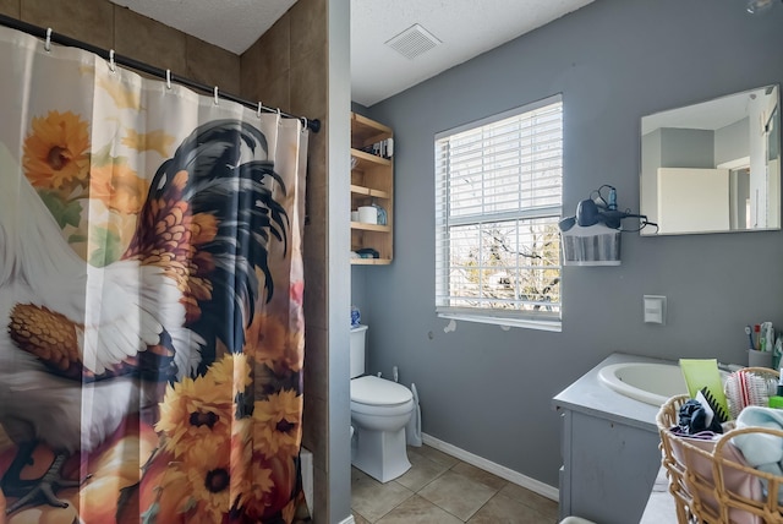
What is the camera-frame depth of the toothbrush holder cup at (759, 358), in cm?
124.8
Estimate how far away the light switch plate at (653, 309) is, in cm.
153.4
